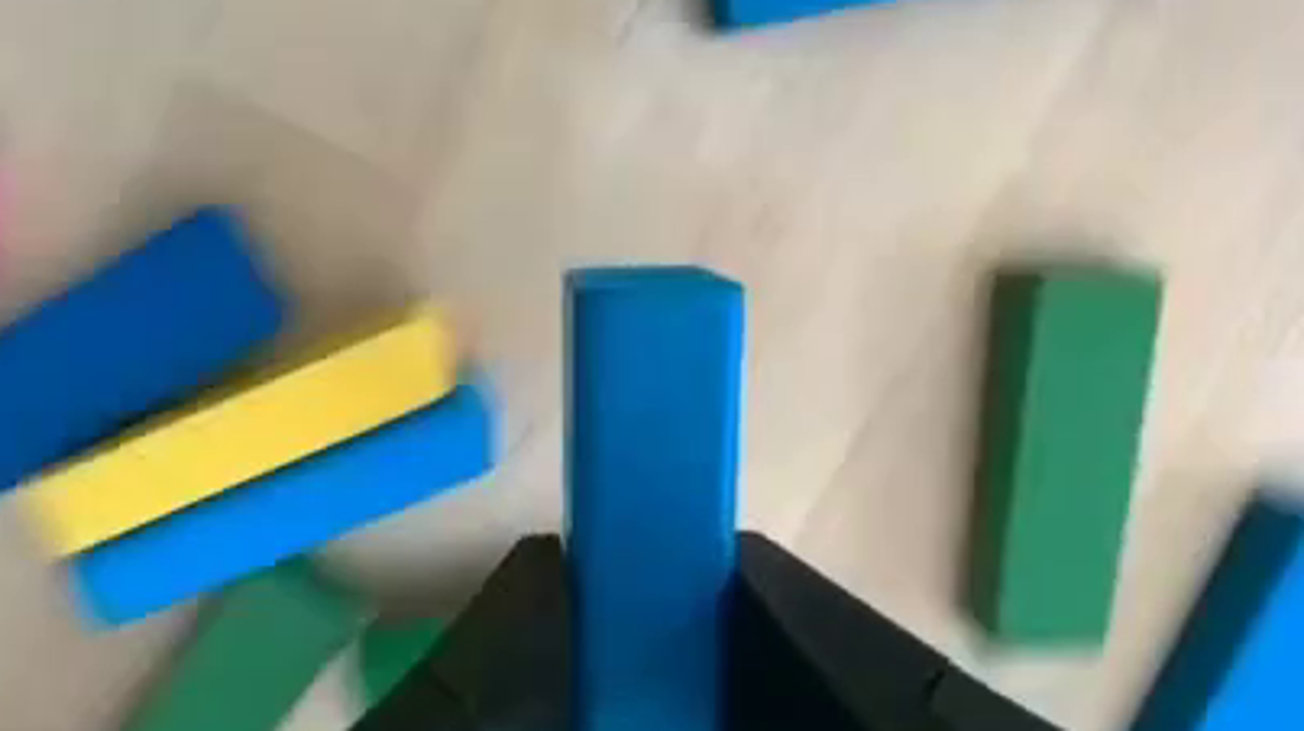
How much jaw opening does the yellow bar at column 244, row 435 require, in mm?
Approximately 14 mm.
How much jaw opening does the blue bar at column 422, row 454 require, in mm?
Approximately 14 mm.
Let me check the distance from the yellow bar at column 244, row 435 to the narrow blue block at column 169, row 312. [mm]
Approximately 25 mm.
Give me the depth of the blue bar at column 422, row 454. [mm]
Approximately 174 mm.
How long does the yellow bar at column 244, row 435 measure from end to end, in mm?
Approximately 75 mm.
